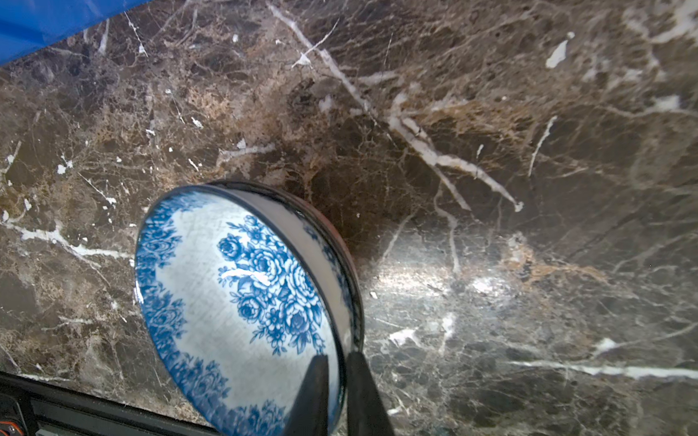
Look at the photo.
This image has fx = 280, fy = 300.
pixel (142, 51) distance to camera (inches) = 7.0
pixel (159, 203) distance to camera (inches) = 4.4
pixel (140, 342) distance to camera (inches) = 9.6
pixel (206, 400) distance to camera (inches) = 5.5
